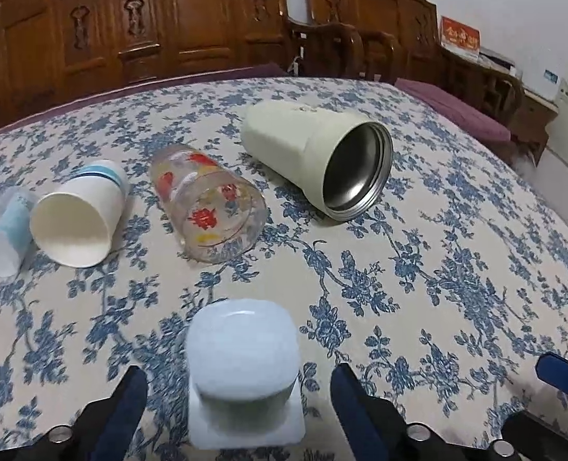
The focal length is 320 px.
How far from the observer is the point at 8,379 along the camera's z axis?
0.137 meters

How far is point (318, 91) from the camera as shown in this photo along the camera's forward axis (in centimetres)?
59.8

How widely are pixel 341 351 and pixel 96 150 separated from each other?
0.394 meters

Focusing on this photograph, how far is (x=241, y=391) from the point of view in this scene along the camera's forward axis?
105 millimetres

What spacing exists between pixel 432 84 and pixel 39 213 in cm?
166.8

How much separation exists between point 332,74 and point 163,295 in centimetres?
87.4

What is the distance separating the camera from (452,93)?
51.71 inches

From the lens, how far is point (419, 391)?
168 millimetres

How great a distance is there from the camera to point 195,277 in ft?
0.726

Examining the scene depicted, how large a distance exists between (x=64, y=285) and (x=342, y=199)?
0.808ft

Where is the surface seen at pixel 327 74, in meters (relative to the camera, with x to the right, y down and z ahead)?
(0.145, -0.485, 0.899)

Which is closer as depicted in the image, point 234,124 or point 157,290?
point 157,290

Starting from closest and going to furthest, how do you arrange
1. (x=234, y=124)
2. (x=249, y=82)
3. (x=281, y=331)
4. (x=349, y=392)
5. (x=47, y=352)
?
(x=349, y=392)
(x=281, y=331)
(x=47, y=352)
(x=234, y=124)
(x=249, y=82)

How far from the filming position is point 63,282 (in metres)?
0.205

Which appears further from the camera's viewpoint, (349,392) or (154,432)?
(154,432)

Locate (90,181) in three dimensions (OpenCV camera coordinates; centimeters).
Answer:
(-14.7, -4.4, 21.4)

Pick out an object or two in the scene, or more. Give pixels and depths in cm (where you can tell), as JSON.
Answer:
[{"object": "carved wooden bench", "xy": [162, 33], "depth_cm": 102.3}, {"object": "small green-labelled plastic cup", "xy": [243, 366], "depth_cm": 11.1}, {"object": "cream steel tumbler", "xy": [318, 158], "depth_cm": 23.4}, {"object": "table", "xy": [474, 272], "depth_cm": 25.2}, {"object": "white paper cup", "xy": [79, 221], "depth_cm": 20.1}, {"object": "flowered glass", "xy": [212, 204]}]

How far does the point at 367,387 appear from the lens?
6.64 inches
